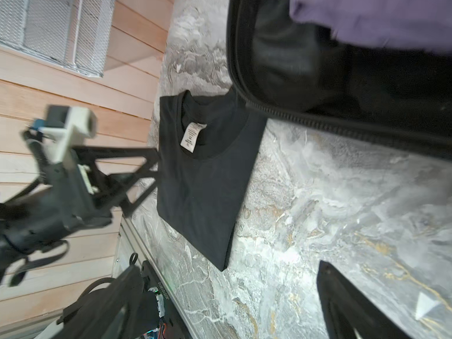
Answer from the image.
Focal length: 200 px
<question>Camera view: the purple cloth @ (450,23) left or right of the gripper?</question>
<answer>right</answer>
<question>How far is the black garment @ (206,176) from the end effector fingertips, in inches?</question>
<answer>around 8.3 inches</answer>
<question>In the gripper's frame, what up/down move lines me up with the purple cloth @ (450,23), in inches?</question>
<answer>4.0 inches up</answer>
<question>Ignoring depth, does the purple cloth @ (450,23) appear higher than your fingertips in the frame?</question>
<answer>yep</answer>
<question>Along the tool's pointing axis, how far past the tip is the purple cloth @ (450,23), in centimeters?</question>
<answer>around 5.2 centimeters</answer>
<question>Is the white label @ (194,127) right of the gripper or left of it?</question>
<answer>left</answer>
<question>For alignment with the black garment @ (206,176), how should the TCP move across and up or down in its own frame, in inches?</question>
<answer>1.1 inches to the left; 2.6 inches down</answer>
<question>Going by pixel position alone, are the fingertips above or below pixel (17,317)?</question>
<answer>above</answer>
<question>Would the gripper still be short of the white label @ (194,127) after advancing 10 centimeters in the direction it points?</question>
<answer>yep</answer>
